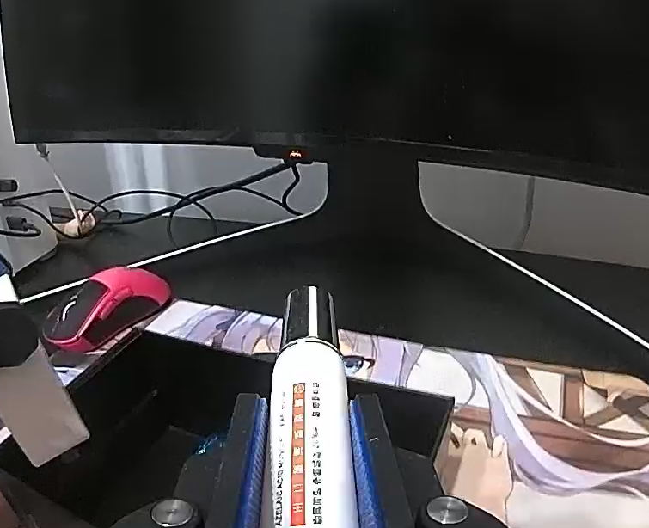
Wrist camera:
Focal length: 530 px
Looking at the white tube @ 306,458 and the spot at 41,313, the camera sits closer to the white tube @ 306,458.
The real-world distance between the white tube @ 306,458 and the spot at 444,33 is approximately 0.26 m.
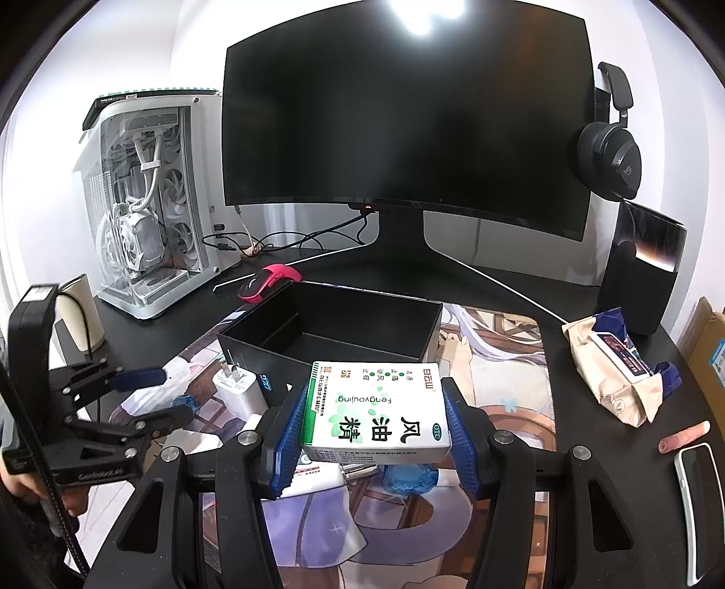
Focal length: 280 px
Looking at the white-and-green medicine box @ 379,410 and the spot at 595,398, the camera sits closer to the white-and-green medicine box @ 379,410.
The real-world distance between the white-and-green medicine box @ 379,410 and the spot at 220,138 is approximately 0.58 m.
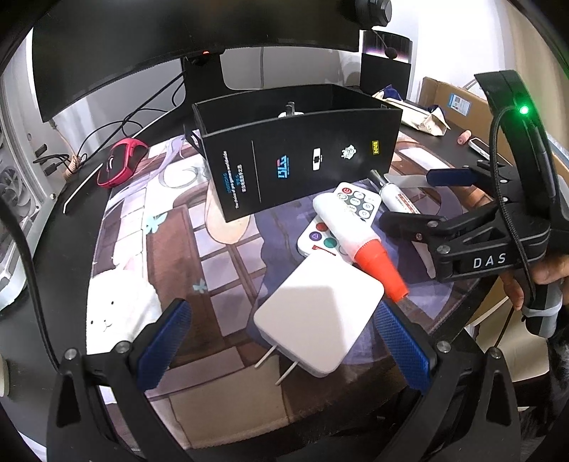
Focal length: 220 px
Looking at the red mouse @ 120,164 and the black open box @ 302,166, the camera sits closer to the black open box.
The real-world distance between the orange cap @ 382,269 and the large white charger @ 320,316 is approximately 0.04 m.
